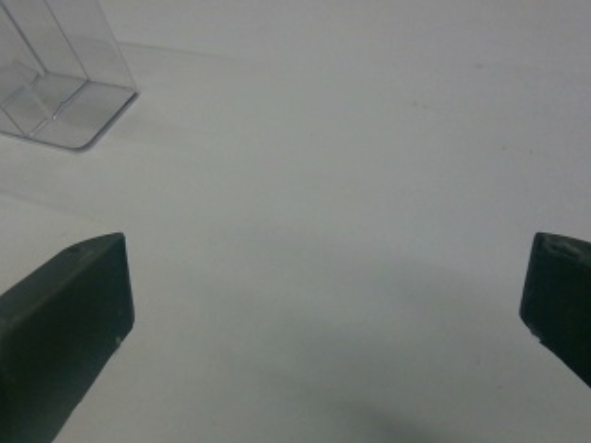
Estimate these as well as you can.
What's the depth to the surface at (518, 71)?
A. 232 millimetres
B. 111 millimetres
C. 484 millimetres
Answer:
A
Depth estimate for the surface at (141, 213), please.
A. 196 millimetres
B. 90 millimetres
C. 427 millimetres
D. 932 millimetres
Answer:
A
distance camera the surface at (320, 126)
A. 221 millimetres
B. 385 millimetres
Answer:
A
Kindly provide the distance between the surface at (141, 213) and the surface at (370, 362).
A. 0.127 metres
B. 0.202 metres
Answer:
A
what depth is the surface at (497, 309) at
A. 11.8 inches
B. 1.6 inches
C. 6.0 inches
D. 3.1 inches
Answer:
C
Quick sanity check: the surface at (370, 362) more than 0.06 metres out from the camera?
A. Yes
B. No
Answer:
A
